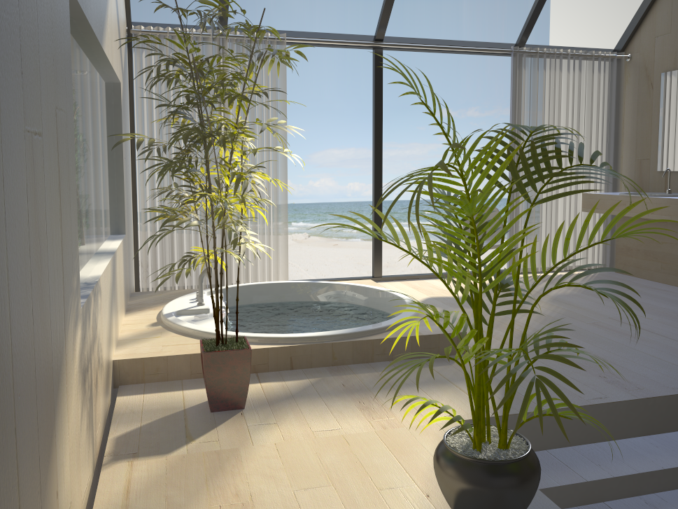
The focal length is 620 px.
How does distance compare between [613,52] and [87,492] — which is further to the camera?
[613,52]

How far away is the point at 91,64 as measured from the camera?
8.93ft

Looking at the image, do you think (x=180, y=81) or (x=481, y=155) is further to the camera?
(x=180, y=81)

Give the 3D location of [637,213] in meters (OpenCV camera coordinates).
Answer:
(2.48, -0.34, 5.14)

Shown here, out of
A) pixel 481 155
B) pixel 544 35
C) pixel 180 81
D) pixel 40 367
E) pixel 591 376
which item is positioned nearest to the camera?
pixel 40 367

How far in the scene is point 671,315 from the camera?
169 inches

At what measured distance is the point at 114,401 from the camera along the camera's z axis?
296 centimetres

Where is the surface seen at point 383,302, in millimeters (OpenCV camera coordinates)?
(313, 331, 4355)

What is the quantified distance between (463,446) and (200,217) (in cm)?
365

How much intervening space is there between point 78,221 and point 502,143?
1.50 m

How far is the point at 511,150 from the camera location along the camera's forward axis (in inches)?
72.1

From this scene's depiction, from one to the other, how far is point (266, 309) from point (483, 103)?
12.7 metres

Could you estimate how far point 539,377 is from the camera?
4.76 ft

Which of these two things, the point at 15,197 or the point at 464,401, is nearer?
the point at 15,197

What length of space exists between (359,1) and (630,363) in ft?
45.4

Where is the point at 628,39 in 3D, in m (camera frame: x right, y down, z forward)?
(2.75, -2.04, 5.78)

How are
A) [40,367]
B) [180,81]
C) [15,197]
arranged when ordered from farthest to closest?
[180,81] > [40,367] > [15,197]

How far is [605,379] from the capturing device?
9.87 ft

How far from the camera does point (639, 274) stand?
570 cm

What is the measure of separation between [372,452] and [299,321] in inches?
73.1

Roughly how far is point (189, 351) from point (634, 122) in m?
4.82

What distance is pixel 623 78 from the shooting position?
229 inches

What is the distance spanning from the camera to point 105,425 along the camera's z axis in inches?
99.9
